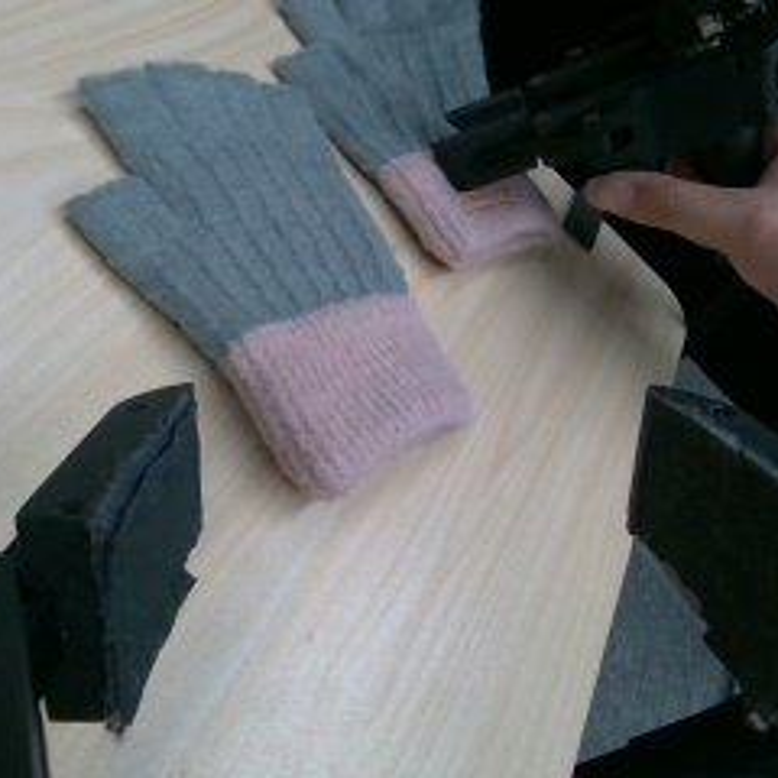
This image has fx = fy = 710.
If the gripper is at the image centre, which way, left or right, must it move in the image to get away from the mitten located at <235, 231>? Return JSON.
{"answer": "right"}
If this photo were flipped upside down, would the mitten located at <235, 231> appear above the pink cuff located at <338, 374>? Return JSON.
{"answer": "no"}
